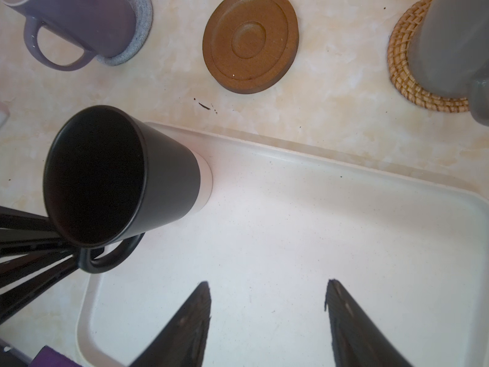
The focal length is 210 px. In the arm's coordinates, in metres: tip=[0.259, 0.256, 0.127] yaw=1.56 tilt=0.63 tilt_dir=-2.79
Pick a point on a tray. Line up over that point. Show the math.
Tray: at (300, 220)
Where the gripper would land: (294, 244)
Gap right in the picture: about 0.008 m
Gap up in the picture: about 0.021 m
Picture right, in the arm's axes = (cos(yaw), sin(yaw)) = (cos(1.56), sin(1.56)) = (0.011, 1.000)
Picture up, in the arm's axes = (-sin(yaw), cos(yaw)) = (-1.000, 0.011)
Move = gap right * picture right + gap up * picture up = 0.008 * (0.011, 1.000) + 0.021 * (-1.000, 0.011) = (-0.021, 0.008) m
Goal = tip + move = (0.259, 0.256) + (-0.021, 0.008) = (0.238, 0.264) m
Length of the move = sqrt((-0.021)^2 + 0.008^2) = 0.022 m
Lined up already (within 0.02 m)? 0.022 >= 0.02, so no
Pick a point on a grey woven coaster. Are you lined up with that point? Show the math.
Grey woven coaster: at (144, 14)
Where the gripper would land: (294, 244)
Gap right in the picture: about -0.189 m
Gap up in the picture: about 0.266 m
Picture right, in the arm's axes = (cos(yaw), sin(yaw)) = (cos(1.56), sin(1.56)) = (0.011, 1.000)
Picture up, in the arm's axes = (-sin(yaw), cos(yaw)) = (-1.000, 0.011)
Move = gap right * picture right + gap up * picture up = -0.189 * (0.011, 1.000) + 0.266 * (-1.000, 0.011) = (-0.268, -0.186) m
Goal = tip + move = (0.259, 0.256) + (-0.268, -0.186) = (-0.009, 0.070) m
Length of the move = sqrt((-0.268)^2 + (-0.186)^2) = 0.326 m
Lined up (within 0.02 m)? 0.326 >= 0.02, so no
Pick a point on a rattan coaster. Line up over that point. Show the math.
Rattan coaster: at (419, 96)
Where the gripper would land: (294, 244)
Gap right in the picture: about 0.116 m
Gap up in the picture: about 0.125 m
Picture right, in the arm's axes = (cos(yaw), sin(yaw)) = (cos(1.56), sin(1.56)) = (0.011, 1.000)
Picture up, in the arm's axes = (-sin(yaw), cos(yaw)) = (-1.000, 0.011)
Move = gap right * picture right + gap up * picture up = 0.116 * (0.011, 1.000) + 0.125 * (-1.000, 0.011) = (-0.124, 0.117) m
Goal = tip + move = (0.259, 0.256) + (-0.124, 0.117) = (0.135, 0.373) m
Length of the move = sqrt((-0.124)^2 + 0.117^2) = 0.170 m
Lined up already (within 0.02 m)? 0.170 >= 0.02, so no
